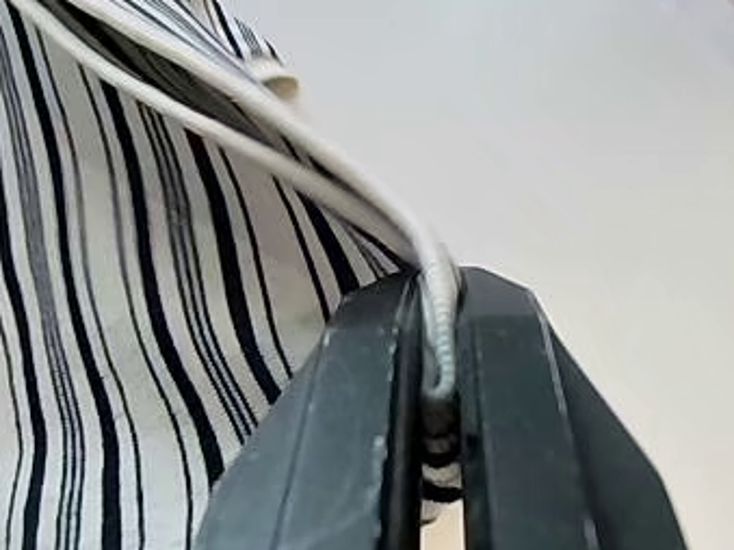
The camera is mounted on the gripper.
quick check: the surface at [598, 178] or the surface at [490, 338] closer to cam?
The surface at [490, 338].
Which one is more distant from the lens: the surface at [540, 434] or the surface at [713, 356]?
The surface at [713, 356].
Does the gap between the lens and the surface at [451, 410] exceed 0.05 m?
Yes.
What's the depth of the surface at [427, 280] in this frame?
Approx. 0.086 m.
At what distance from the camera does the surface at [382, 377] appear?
Approx. 0.070 m.
